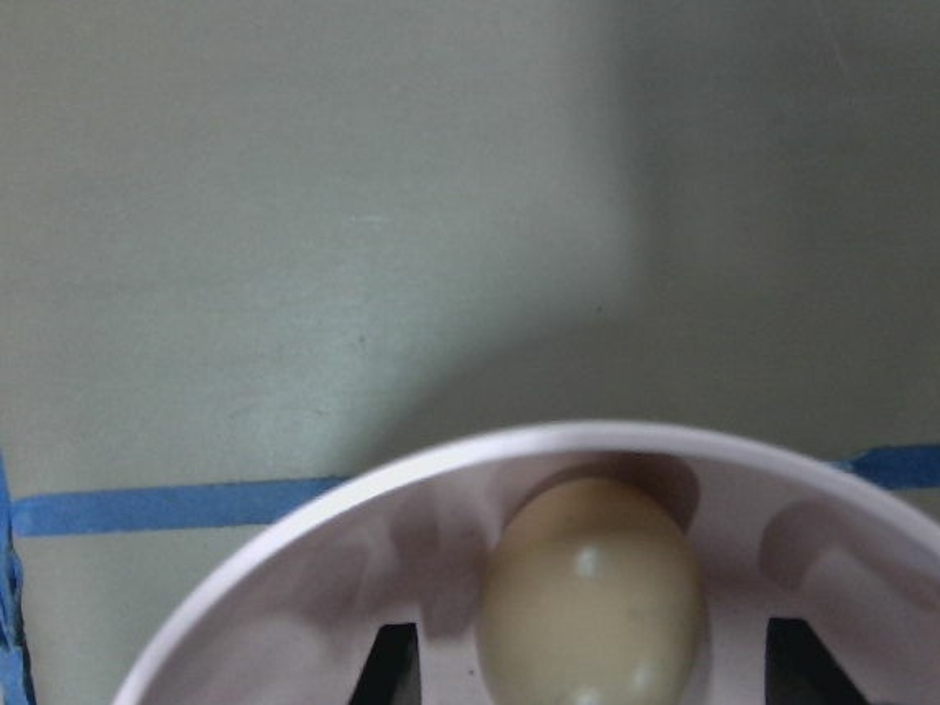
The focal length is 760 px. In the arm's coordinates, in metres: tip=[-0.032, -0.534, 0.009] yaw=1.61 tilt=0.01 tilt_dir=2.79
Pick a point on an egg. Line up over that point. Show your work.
Egg: pixel (589, 623)
Going straight down, the gripper lands at: (589, 657)
Offset right in the picture: about -0.001 m
Offset up in the picture: about 0.017 m
Picture right, in the arm's axes = (cos(yaw), sin(yaw)) = (cos(1.61), sin(1.61)) = (-0.039, 0.999)
Picture up, in the arm's axes = (-sin(yaw), cos(yaw)) = (-0.999, -0.039)
Move = offset right * picture right + offset up * picture up = -0.001 * (-0.039, 0.999) + 0.017 * (-0.999, -0.039) = (-0.017, -0.002) m
Target = tip + move = (-0.032, -0.534) + (-0.017, -0.002) = (-0.049, -0.536) m
Length of the move = sqrt((-0.017)^2 + (-0.002)^2) = 0.017 m
Already lined up (within 0.02 m)? 0.017 < 0.02, so yes
